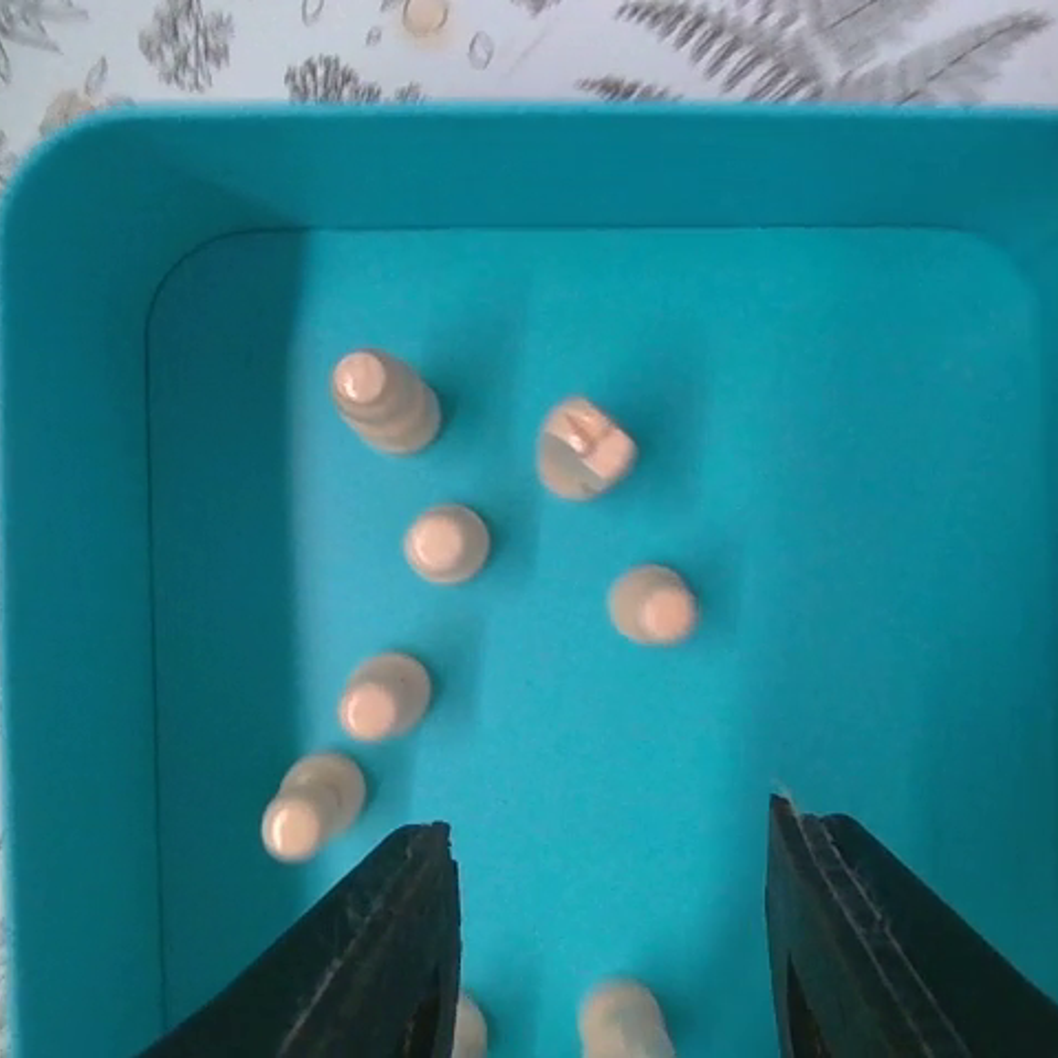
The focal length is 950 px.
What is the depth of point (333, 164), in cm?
15.6
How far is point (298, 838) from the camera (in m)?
0.160
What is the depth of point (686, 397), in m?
0.193
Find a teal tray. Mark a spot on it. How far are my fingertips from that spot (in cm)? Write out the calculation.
Where the fingertips would meet: at (633, 874), depth ≈ 9.5 cm
Teal tray: at (880, 303), depth ≈ 19.7 cm
Forward = object depth − fingertip depth = 19.7 − 9.5 = 10.2 cm
Right of the fingertips ≈ 5.3 cm
Down from the fingertips ≈ -8.3 cm
Total distance = √(forward² + right² + down²) = √(10.2² + 5.3² + (-8.3)²) = 14.2 cm
